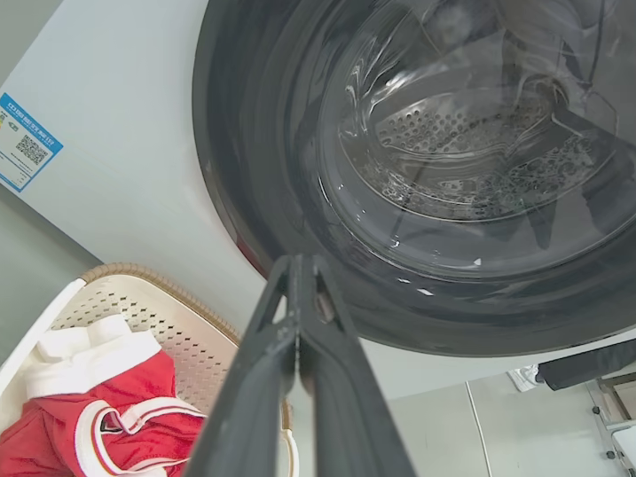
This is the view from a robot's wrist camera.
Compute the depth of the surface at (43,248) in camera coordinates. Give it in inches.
Roughly 20.6 inches.
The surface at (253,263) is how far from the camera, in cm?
I'd say 45.7 centimeters.
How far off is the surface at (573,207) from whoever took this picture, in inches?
Roughly 17.2 inches from the viewpoint.
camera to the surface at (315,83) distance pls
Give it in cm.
That's 36.0 centimeters.
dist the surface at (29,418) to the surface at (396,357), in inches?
The distance is about 16.7 inches.
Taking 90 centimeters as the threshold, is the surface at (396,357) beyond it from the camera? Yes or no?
no
